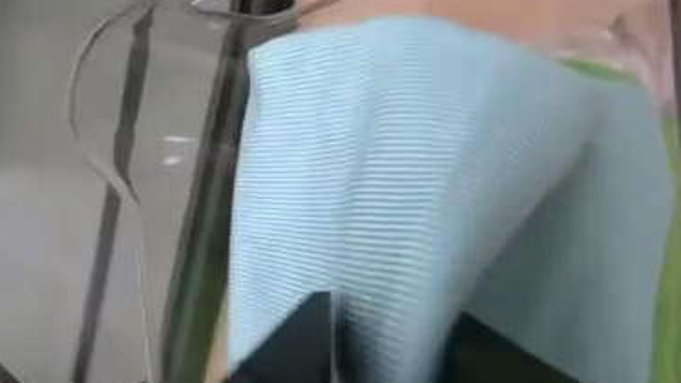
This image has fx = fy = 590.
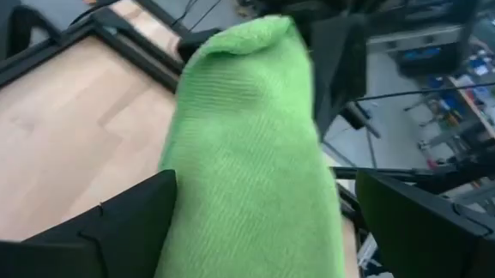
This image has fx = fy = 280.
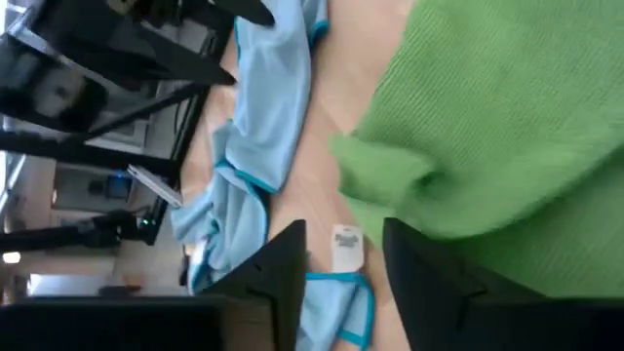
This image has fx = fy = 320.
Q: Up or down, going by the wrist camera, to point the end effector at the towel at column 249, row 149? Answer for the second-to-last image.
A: Up, in the camera frame.
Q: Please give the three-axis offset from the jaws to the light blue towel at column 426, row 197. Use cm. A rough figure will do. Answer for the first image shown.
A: You'd move 1 cm right, 3 cm up and 1 cm back.
